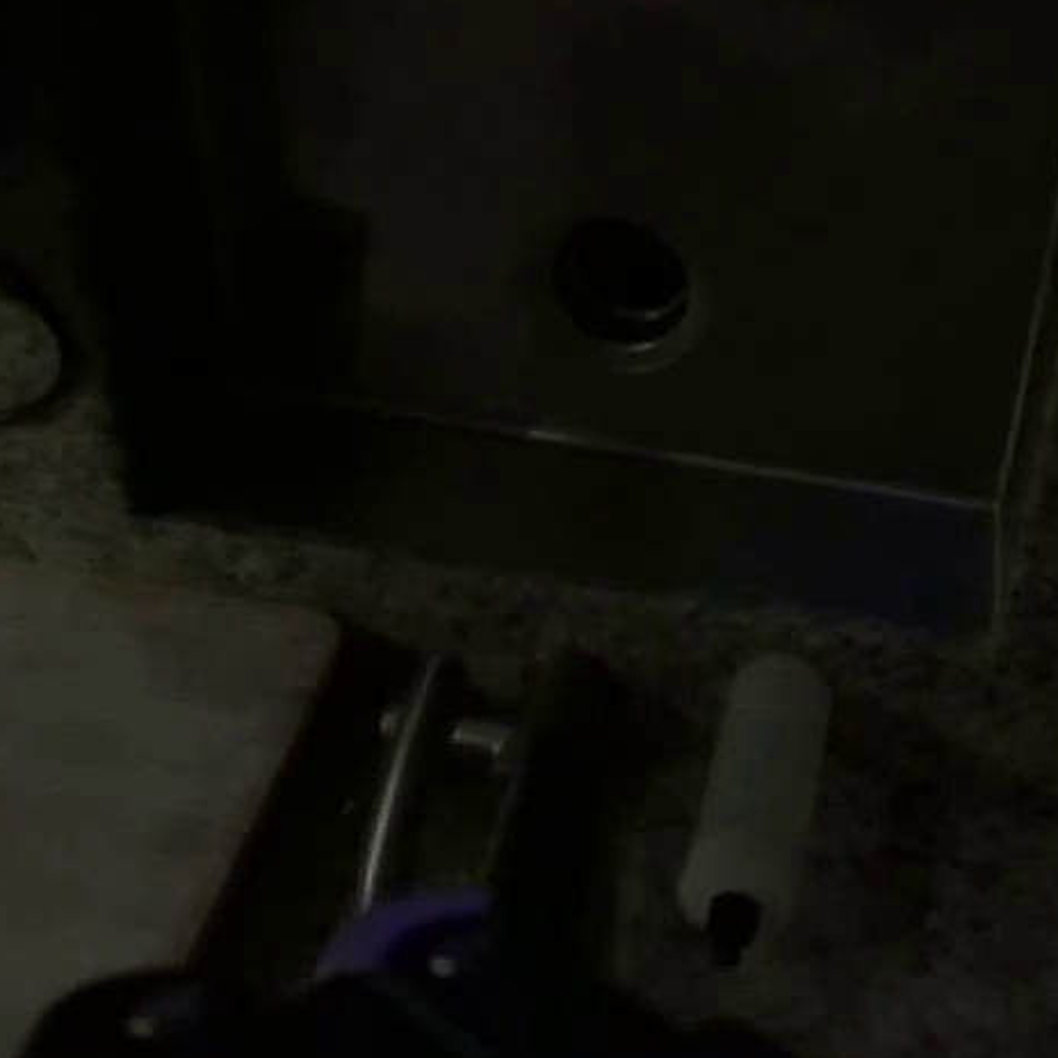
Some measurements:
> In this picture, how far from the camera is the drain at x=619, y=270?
103.3 cm
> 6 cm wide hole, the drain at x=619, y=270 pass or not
no
